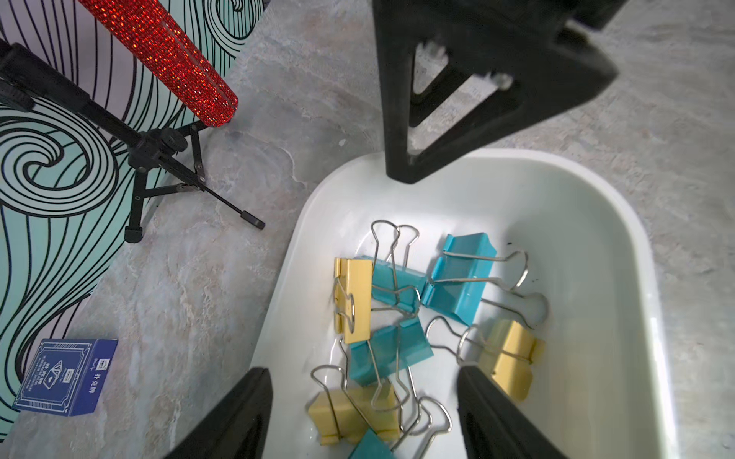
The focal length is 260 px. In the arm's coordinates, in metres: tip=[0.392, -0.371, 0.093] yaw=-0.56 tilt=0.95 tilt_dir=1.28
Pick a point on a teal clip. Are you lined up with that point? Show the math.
Teal clip: pixel (412, 343)
Spot straight below the gripper: (407, 372)
Error right in the image ≈ 0.006 m
Error up in the image ≈ 0.015 m
Image right, in the arm's axes = (cos(yaw), sin(yaw)) = (cos(-0.56), sin(-0.56)) = (0.847, -0.531)
Image up, in the arm's axes = (-sin(yaw), cos(yaw)) = (0.531, 0.847)
Move = error right × image right + error up × image up = 0.006 × (0.847, -0.531) + 0.015 × (0.531, 0.847) = (0.013, 0.010) m
New position = tip + move = (0.392, -0.371) + (0.013, 0.010) = (0.405, -0.361) m
Length of the move = √(0.013² + 0.010²) = 0.016 m
Lined up (within 0.02 m)? 0.016 < 0.02, so yes
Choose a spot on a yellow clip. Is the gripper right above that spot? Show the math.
Yellow clip: pixel (353, 271)
Spot straight below the gripper: (407, 372)
Error right in the image ≈ -0.028 m
Error up in the image ≈ 0.058 m
Image right, in the arm's axes = (cos(yaw), sin(yaw)) = (cos(-0.56), sin(-0.56)) = (0.847, -0.531)
Image up, in the arm's axes = (-sin(yaw), cos(yaw)) = (0.531, 0.847)
Move = error right × image right + error up × image up = -0.028 × (0.847, -0.531) + 0.058 × (0.531, 0.847) = (0.007, 0.064) m
New position = tip + move = (0.392, -0.371) + (0.007, 0.064) = (0.399, -0.307) m
Length of the move = √(0.007² + 0.064²) = 0.064 m
Lined up (within 0.02 m)? 0.064 ≥ 0.02, so no
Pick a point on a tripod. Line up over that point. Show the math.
Tripod: pixel (159, 140)
Spot straight below the gripper: (407, 372)
Error right in the image ≈ -0.209 m
Error up in the image ≈ 0.186 m
Image right, in the arm's axes = (cos(yaw), sin(yaw)) = (cos(-0.56), sin(-0.56)) = (0.847, -0.531)
Image up, in the arm's axes = (-sin(yaw), cos(yaw)) = (0.531, 0.847)
Move = error right × image right + error up × image up = -0.209 × (0.847, -0.531) + 0.186 × (0.531, 0.847) = (-0.078, 0.269) m
New position = tip + move = (0.392, -0.371) + (-0.078, 0.269) = (0.314, -0.102) m
Length of the move = √((-0.078)² + 0.269²) = 0.280 m
Already lined up (within 0.02 m)? 0.280 ≥ 0.02, so no
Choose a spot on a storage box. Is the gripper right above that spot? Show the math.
Storage box: pixel (70, 367)
Spot straight below the gripper: (407, 372)
Error right in the image ≈ -0.319 m
Error up in the image ≈ 0.002 m
Image right, in the arm's axes = (cos(yaw), sin(yaw)) = (cos(-0.56), sin(-0.56)) = (0.847, -0.531)
Image up, in the arm's axes = (-sin(yaw), cos(yaw)) = (0.531, 0.847)
Move = error right × image right + error up × image up = -0.319 × (0.847, -0.531) + 0.002 × (0.531, 0.847) = (-0.269, 0.171) m
New position = tip + move = (0.392, -0.371) + (-0.269, 0.171) = (0.123, -0.200) m
Length of the move = √((-0.269)² + 0.171²) = 0.319 m
Lined up (within 0.02 m)? 0.319 ≥ 0.02, so no
